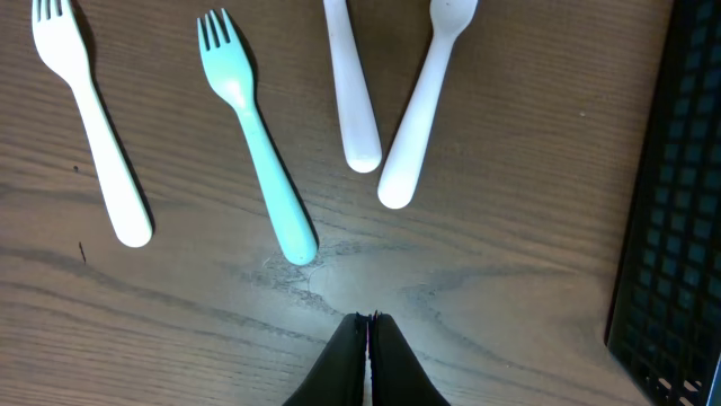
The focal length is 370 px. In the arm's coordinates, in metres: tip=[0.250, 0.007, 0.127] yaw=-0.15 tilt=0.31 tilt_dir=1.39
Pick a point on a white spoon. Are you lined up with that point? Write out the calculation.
White spoon: pixel (407, 162)
Going straight down, the gripper lands at: (359, 225)
Gap right in the picture ≈ 0.028 m
Gap up in the picture ≈ 0.040 m
Picture right, in the arm's axes = (cos(yaw), sin(yaw)) = (cos(-0.15), sin(-0.15)) = (0.989, -0.149)
Picture up, in the arm's axes = (-sin(yaw), cos(yaw)) = (0.149, 0.989)
Move = gap right × picture right + gap up × picture up = 0.028 × (0.989, -0.149) + 0.040 × (0.149, 0.989) = (0.034, 0.035) m
New position = tip + move = (0.250, 0.007) + (0.034, 0.035) = (0.284, 0.042) m
Distance to move = √(0.034² + 0.035²) = 0.049 m
Lined up (within 0.02 m)? 0.049 ≥ 0.02, so no
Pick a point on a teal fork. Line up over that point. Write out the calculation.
Teal fork: pixel (227, 65)
Going straight down, the gripper lands at: (359, 225)
Gap right in the picture ≈ -0.077 m
Gap up in the picture ≈ 0.094 m
Picture right, in the arm's axes = (cos(yaw), sin(yaw)) = (cos(-0.15), sin(-0.15)) = (0.989, -0.149)
Picture up, in the arm's axes = (-sin(yaw), cos(yaw)) = (0.149, 0.989)
Move = gap right × picture right + gap up × picture up = -0.077 × (0.989, -0.149) + 0.094 × (0.149, 0.989) = (-0.062, 0.104) m
New position = tip + move = (0.250, 0.007) + (-0.062, 0.104) = (0.188, 0.111) m
Distance to move = √((-0.062)² + 0.104²) = 0.121 m
Lined up already (within 0.02 m)? 0.121 ≥ 0.02, so no
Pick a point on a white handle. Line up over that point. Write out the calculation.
White handle: pixel (358, 130)
Going straight down, the gripper lands at: (359, 225)
Gap right in the picture ≈ -0.001 m
Gap up in the picture ≈ 0.059 m
Picture right, in the arm's axes = (cos(yaw), sin(yaw)) = (cos(-0.15), sin(-0.15)) = (0.989, -0.149)
Picture up, in the arm's axes = (-sin(yaw), cos(yaw)) = (0.149, 0.989)
Move = gap right × picture right + gap up × picture up = -0.001 × (0.989, -0.149) + 0.059 × (0.149, 0.989) = (0.008, 0.058) m
New position = tip + move = (0.250, 0.007) + (0.008, 0.058) = (0.258, 0.065) m
Distance to move = √(0.008² + 0.058²) = 0.059 m
Lined up already (within 0.02 m)? 0.059 ≥ 0.02, so no
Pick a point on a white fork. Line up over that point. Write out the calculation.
White fork: pixel (56, 33)
Going straight down, the gripper lands at: (359, 225)
Gap right in the picture ≈ -0.174 m
Gap up in the picture ≈ 0.111 m
Picture right, in the arm's axes = (cos(yaw), sin(yaw)) = (cos(-0.15), sin(-0.15)) = (0.989, -0.149)
Picture up, in the arm's axes = (-sin(yaw), cos(yaw)) = (0.149, 0.989)
Move = gap right × picture right + gap up × picture up = -0.174 × (0.989, -0.149) + 0.111 × (0.149, 0.989) = (-0.156, 0.136) m
New position = tip + move = (0.250, 0.007) + (-0.156, 0.136) = (0.094, 0.143) m
Distance to move = √((-0.156)² + 0.136²) = 0.207 m
Lined up already (within 0.02 m)? 0.207 ≥ 0.02, so no
